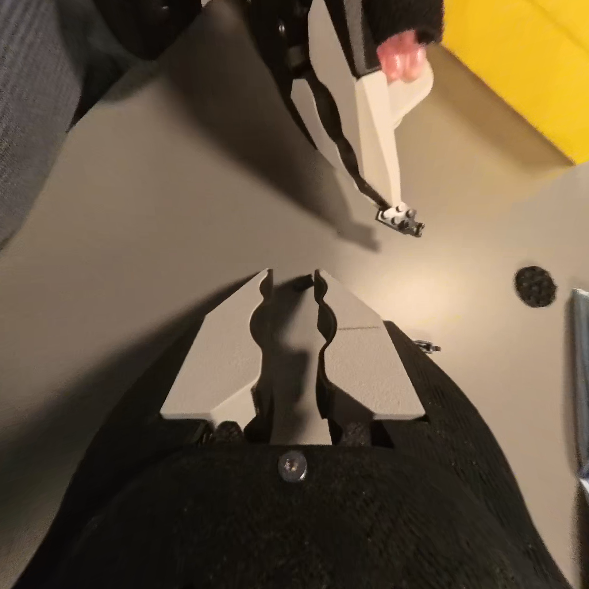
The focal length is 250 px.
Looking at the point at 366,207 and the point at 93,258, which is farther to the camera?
the point at 366,207

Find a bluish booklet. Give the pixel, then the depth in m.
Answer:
(580, 350), 0.183 m

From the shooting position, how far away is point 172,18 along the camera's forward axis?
12.9 cm

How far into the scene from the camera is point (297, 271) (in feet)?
0.529

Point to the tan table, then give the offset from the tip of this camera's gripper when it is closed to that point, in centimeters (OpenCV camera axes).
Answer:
(159, 207), offset (-8.3, -4.1, 0.0)

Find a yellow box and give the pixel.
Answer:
(525, 63)

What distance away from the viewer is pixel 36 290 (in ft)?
0.438

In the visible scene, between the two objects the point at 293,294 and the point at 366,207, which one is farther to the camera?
the point at 366,207

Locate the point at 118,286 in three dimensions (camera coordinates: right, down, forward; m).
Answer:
(-0.101, -0.005, 0.141)

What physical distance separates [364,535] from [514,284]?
21.9 centimetres

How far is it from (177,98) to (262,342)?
0.573 feet

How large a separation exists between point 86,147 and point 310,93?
5.53 inches

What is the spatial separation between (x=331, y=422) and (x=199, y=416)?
10.4cm

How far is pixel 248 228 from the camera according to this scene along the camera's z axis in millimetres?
161

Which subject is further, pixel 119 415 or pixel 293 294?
pixel 293 294

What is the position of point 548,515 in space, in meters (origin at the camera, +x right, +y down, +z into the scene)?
(0.162, 0.141, 0.158)

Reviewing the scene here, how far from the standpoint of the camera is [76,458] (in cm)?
12.3

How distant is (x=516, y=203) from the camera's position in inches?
8.00

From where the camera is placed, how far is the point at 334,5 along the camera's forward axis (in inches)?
4.08

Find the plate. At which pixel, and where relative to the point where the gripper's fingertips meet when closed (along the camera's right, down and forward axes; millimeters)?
(395,217), offset (61, -33, -4)

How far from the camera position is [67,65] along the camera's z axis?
0.129m
